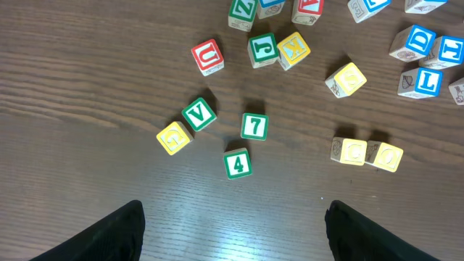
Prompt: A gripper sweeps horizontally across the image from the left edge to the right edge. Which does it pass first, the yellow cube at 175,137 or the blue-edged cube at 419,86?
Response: the yellow cube

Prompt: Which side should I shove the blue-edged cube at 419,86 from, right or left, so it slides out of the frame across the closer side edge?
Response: left

